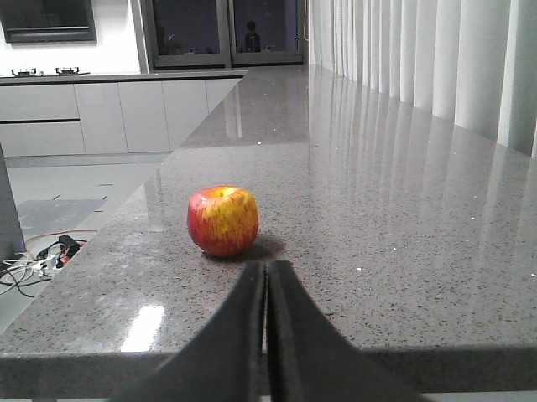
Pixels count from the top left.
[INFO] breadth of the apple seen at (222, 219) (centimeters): 7.0
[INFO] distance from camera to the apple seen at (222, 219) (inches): 15.4
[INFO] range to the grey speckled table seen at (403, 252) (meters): 0.414
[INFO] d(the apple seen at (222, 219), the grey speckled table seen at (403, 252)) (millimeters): 182
